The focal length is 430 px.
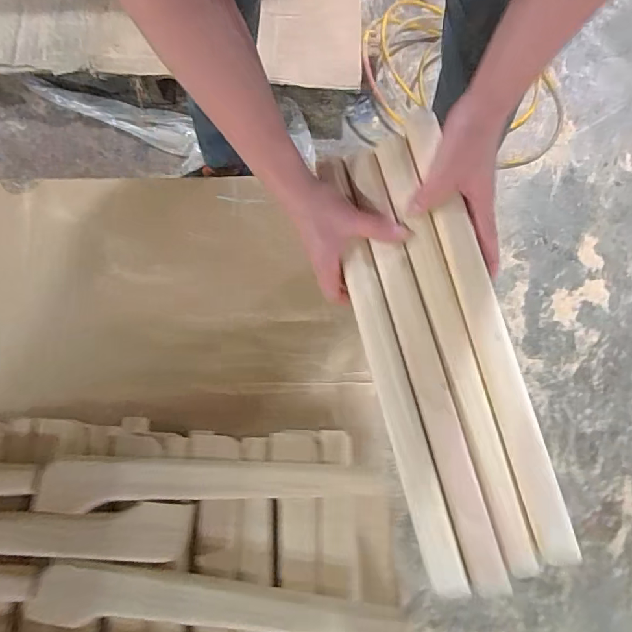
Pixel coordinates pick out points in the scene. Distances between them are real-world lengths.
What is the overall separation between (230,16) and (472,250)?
0.281 metres

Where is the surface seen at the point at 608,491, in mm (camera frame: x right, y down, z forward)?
(557, 333, 808)

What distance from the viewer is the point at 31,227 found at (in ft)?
2.656

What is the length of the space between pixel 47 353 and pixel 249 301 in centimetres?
35.2

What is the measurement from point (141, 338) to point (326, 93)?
0.733 metres

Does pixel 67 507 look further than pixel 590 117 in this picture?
No

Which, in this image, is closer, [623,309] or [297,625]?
[297,625]

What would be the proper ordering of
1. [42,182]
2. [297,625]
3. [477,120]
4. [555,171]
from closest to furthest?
[477,120] < [297,625] < [42,182] < [555,171]

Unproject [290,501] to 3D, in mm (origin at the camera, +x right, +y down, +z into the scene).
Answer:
(-34, 244, 559)

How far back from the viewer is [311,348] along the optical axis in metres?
0.742

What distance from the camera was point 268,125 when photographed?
0.373 metres

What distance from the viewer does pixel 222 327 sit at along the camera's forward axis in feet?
2.481

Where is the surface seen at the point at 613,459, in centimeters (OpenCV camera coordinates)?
(57.8, 27.9, 82.7)

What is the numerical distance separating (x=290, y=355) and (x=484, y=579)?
0.445 m

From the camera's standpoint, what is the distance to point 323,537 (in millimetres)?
548

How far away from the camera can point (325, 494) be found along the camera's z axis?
0.565 m

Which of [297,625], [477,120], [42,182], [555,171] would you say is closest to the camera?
[477,120]

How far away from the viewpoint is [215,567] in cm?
52.9

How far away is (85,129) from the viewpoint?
996 millimetres

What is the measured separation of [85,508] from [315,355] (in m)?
0.394

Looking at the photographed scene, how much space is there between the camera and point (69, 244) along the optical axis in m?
0.794

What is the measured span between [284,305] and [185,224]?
0.817ft

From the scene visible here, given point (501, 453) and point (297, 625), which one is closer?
point (501, 453)
